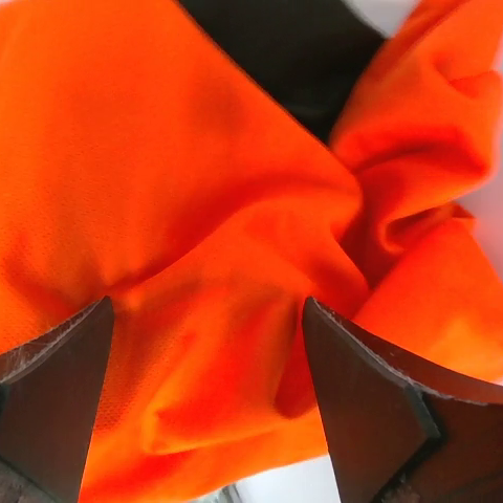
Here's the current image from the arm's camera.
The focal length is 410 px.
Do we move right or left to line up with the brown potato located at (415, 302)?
No brown potato in view
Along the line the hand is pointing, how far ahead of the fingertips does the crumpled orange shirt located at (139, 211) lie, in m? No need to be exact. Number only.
0.03
